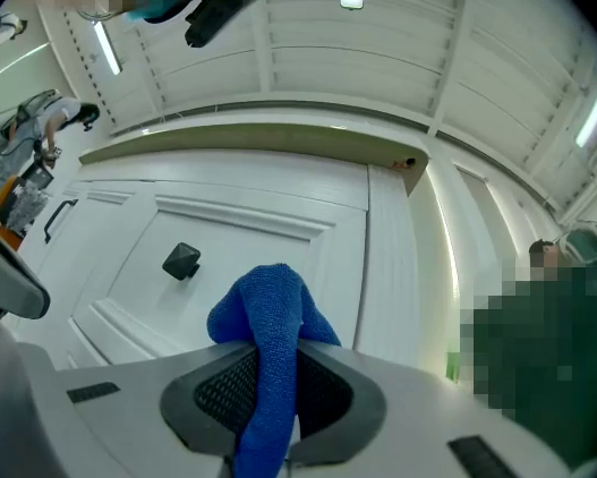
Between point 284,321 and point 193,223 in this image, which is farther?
point 193,223

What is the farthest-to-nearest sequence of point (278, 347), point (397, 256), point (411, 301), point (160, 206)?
point (160, 206) > point (397, 256) > point (411, 301) > point (278, 347)

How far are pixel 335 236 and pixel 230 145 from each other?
0.752 ft

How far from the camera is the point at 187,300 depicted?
0.125 m

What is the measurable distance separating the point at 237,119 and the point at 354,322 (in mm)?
310

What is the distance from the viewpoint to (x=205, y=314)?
12.0cm

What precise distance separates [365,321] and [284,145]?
0.799 feet

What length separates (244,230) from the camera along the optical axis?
0.165 meters

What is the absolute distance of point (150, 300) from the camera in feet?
0.393

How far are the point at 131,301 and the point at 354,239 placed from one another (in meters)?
0.226

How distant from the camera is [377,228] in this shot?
16.7 centimetres

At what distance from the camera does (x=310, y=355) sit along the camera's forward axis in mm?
76

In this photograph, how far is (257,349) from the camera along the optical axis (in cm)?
8.1

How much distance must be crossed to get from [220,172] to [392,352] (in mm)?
273

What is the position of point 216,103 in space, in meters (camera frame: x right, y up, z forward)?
(-1.071, 1.920, 1.908)

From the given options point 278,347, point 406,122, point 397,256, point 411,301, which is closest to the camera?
point 278,347

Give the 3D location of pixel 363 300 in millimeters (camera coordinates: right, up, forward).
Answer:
(51, -47, 127)

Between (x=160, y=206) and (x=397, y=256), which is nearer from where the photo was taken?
(x=397, y=256)

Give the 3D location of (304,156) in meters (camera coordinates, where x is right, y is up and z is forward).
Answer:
(0.010, 0.119, 0.238)

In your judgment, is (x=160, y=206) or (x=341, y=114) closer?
(x=160, y=206)

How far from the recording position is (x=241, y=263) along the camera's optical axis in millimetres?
146

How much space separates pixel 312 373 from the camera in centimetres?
7.0

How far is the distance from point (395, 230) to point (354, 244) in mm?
52
